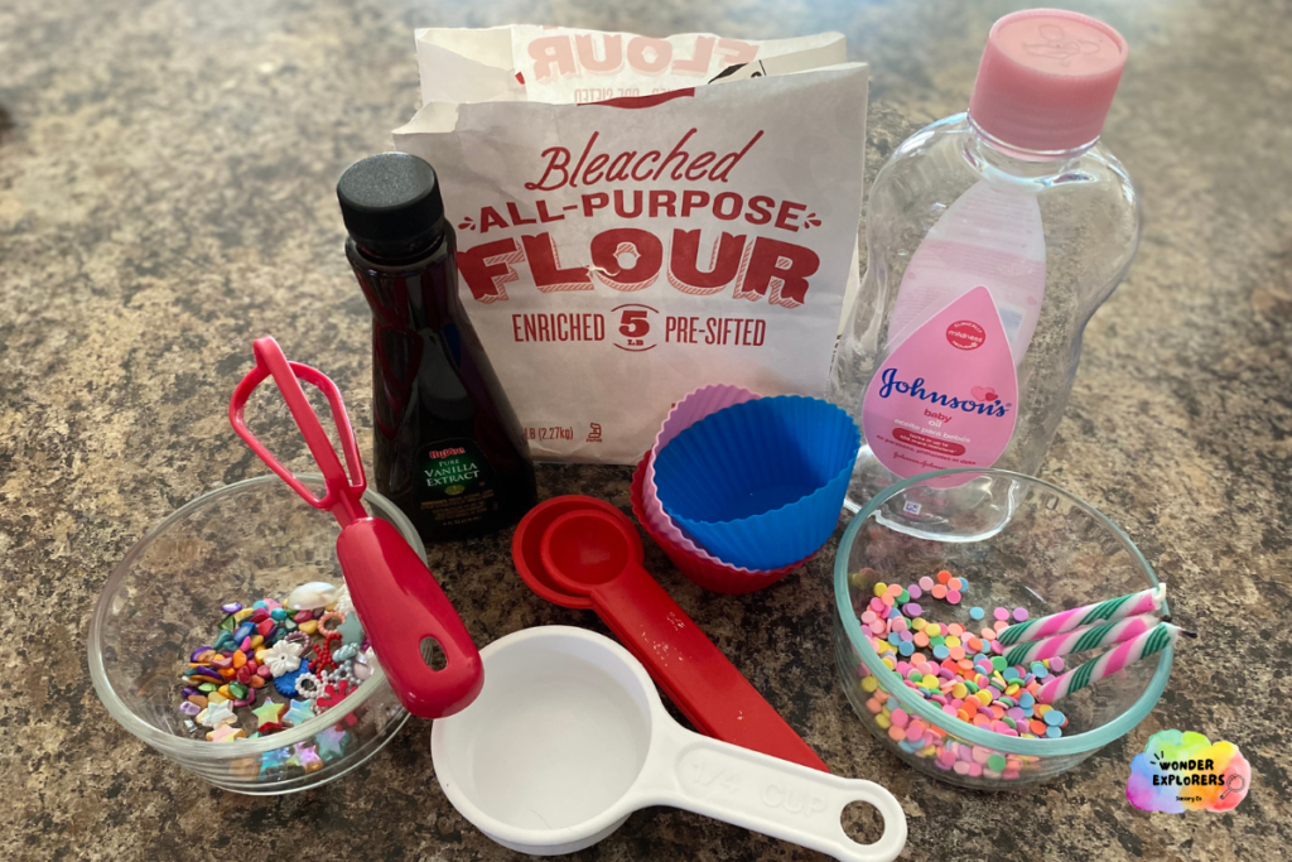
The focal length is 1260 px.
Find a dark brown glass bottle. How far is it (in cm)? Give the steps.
Location: (429, 362)
Edge pixels: (375, 157), (472, 533)
Size in the image = √((472 - 375)² + (533 - 157)²) = 388 px
Actual size ≈ 11.6 cm
Depth = focal length × actual size / size in the image = 1260 × 11.6 / 388 = 37.7 cm
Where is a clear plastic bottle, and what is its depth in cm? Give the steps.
Location: (998, 241)
Edge pixels: (901, 525), (1075, 13)
Size in the image = √((1075 - 901)² + (525 - 13)²) = 541 px
Actual size ≈ 17.0 cm
Depth = focal length × actual size / size in the image = 1260 × 17.0 / 541 = 39.6 cm
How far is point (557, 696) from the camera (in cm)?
38.6
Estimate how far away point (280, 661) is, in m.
0.38
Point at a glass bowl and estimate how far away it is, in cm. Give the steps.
Location: (994, 576)
Edge pixels: (892, 485), (1093, 751)
Size in the image = √((1093 - 892)² + (751 - 485)²) = 333 px
Actual size ≈ 10.7 cm
Depth = focal length × actual size / size in the image = 1260 × 10.7 / 333 = 40.5 cm
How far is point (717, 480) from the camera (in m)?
0.43
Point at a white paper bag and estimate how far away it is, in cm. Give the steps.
Location: (642, 216)
Edge pixels: (398, 147), (856, 274)
Size in the image = √((856 - 398)² + (274 - 147)²) = 475 px
Actual size ≈ 14.5 cm
Depth = focal length × actual size / size in the image = 1260 × 14.5 / 475 = 38.5 cm
